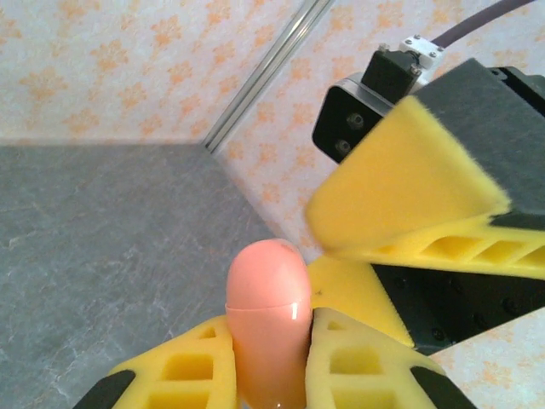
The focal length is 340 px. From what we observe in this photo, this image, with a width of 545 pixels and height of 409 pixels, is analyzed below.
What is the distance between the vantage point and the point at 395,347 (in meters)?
0.069

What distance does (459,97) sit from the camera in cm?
8.0

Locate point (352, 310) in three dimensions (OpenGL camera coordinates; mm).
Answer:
(36, -45, -142)

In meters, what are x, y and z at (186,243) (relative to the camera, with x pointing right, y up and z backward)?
(-0.137, -0.064, -0.565)

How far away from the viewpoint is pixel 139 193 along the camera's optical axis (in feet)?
1.868

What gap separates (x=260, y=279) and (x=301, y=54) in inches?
28.62

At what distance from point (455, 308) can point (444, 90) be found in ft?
0.332

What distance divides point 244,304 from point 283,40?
730 mm

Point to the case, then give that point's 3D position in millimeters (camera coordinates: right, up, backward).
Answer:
(266,316), at (-1, -25, -74)

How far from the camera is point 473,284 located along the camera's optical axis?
13.3 centimetres

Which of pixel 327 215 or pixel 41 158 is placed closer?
pixel 327 215

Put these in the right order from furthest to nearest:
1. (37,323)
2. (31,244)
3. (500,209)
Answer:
(31,244) > (37,323) > (500,209)

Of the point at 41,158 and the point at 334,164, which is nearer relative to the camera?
the point at 41,158

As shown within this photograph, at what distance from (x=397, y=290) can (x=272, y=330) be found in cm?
9.8

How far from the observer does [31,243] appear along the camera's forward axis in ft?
1.305

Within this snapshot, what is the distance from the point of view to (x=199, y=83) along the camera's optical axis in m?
0.659

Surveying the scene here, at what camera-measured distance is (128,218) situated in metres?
0.518

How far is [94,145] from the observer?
0.576 m
